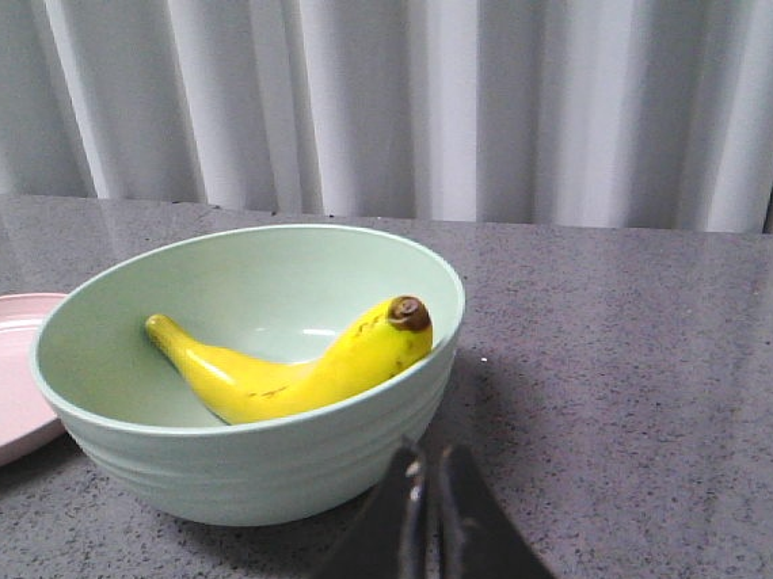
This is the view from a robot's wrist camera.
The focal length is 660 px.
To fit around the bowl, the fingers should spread 16 cm.
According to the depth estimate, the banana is 34 cm from the camera.
